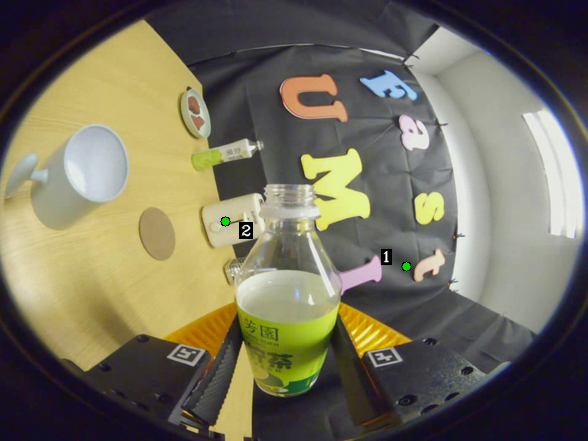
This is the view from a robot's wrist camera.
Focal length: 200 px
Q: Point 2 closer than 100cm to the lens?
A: Yes.
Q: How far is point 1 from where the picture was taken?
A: 98.3cm.
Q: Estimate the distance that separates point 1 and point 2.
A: 101.1cm.
